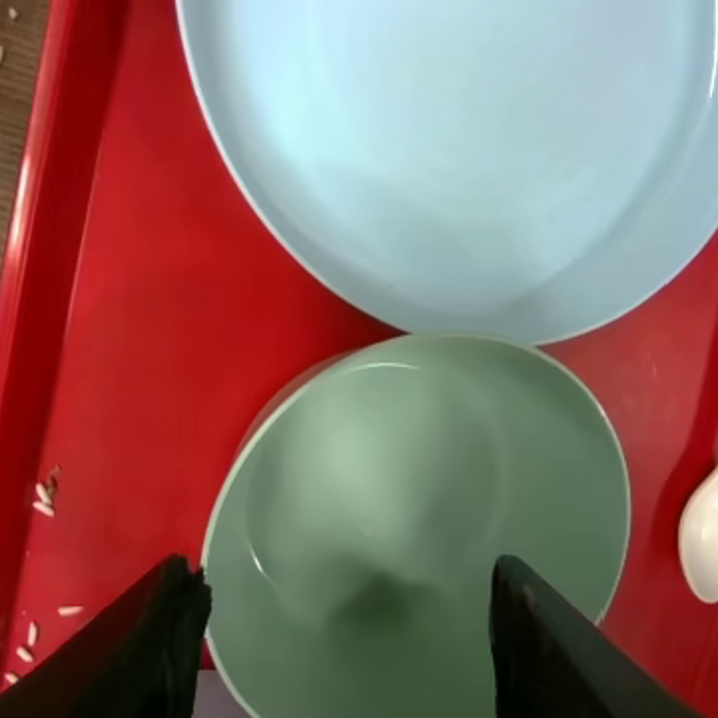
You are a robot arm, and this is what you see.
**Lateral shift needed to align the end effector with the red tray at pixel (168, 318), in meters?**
0.050 m to the left.

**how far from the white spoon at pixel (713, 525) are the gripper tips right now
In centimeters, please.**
20.6 cm.

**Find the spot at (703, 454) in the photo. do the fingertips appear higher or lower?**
Lower.

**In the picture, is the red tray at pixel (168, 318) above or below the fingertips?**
Above.

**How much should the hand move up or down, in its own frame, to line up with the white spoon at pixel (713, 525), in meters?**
0.092 m down.

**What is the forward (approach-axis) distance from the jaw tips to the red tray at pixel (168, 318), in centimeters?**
9.7 cm.

